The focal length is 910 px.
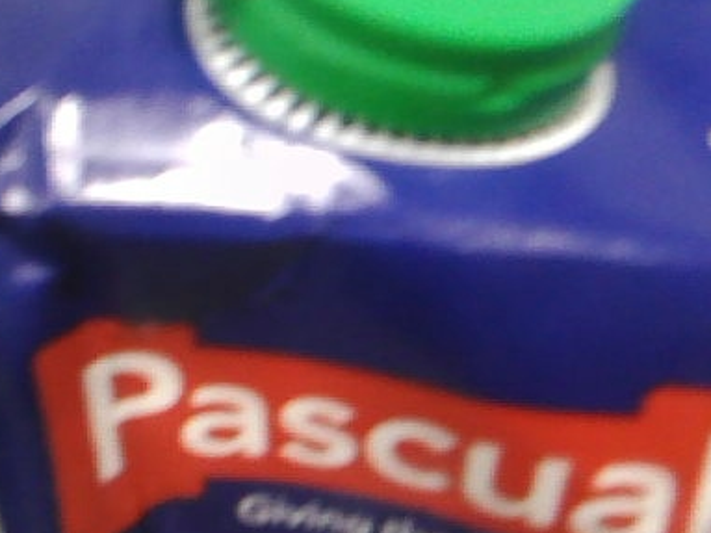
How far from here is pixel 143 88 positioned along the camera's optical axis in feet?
0.177

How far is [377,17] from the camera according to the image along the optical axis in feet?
0.161

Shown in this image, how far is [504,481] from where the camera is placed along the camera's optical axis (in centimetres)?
6.1

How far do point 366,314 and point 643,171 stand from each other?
1.8cm

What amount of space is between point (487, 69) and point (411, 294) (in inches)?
0.53

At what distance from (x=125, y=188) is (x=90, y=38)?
0.040 ft

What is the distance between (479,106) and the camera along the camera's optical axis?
0.172 ft

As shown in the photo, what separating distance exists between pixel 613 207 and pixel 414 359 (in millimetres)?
15

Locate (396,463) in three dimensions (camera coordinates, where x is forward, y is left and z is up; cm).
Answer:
(6.1, -0.3, -1.3)

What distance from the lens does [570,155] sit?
5.4 centimetres

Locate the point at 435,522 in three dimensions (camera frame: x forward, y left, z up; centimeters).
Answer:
(6.4, -0.5, -1.7)

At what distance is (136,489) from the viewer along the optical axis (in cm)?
6.3

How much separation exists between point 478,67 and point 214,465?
0.031 metres

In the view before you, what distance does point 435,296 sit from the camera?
0.173 feet

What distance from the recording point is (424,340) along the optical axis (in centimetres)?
5.5

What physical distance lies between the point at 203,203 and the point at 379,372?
0.050ft

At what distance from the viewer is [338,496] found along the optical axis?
0.063 metres

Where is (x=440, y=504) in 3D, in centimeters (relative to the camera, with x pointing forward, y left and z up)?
(6.3, -0.6, -1.6)
